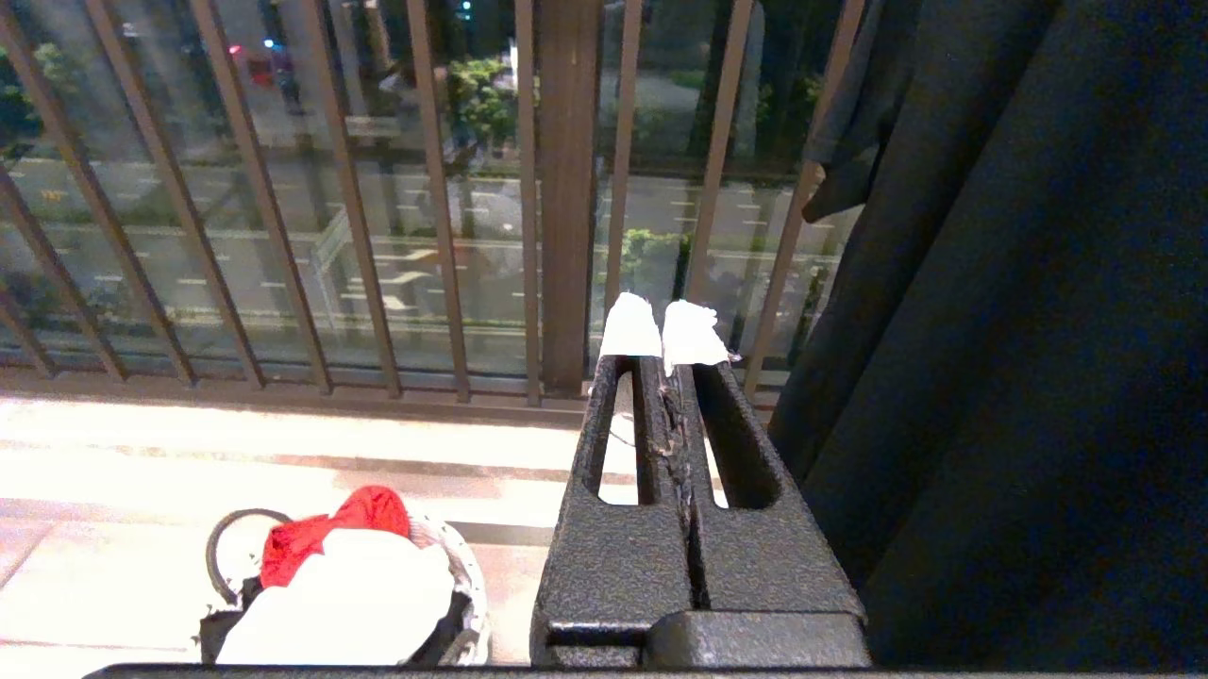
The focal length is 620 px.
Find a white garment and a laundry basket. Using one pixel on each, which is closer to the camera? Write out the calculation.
White garment: at (348, 613), depth: about 72.2 cm
Laundry basket: at (463, 590), depth: about 86.2 cm
Compare the depths: 72.2 < 86.2
Closer to the camera: white garment
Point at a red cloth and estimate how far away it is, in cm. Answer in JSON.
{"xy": [320, 532], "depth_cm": 86.6}
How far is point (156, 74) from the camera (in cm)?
78.0
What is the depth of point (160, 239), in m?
0.948
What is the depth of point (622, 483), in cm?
115.0
